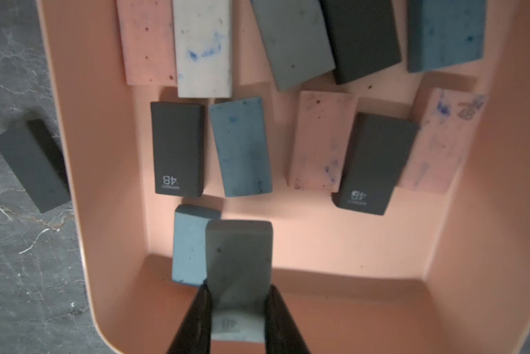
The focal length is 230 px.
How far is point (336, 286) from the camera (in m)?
0.145
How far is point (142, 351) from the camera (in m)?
0.121
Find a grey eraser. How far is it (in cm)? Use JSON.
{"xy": [239, 257], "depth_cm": 8.3}
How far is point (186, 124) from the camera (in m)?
0.113
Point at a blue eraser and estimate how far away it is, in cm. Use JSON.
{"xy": [189, 243], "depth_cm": 13.2}
